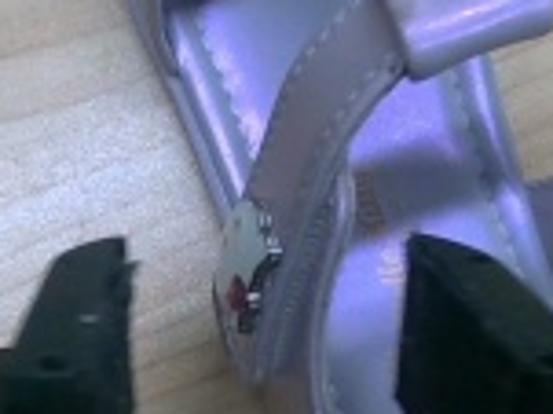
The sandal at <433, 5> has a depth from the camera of 8.4 centimetres.
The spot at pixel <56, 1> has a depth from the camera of 15.9 centimetres.
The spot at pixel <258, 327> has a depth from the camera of 10.5 centimetres.
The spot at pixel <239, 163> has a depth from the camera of 15.1 centimetres.
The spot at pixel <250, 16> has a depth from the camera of 15.5 centimetres.
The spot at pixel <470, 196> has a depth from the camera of 15.3 centimetres.
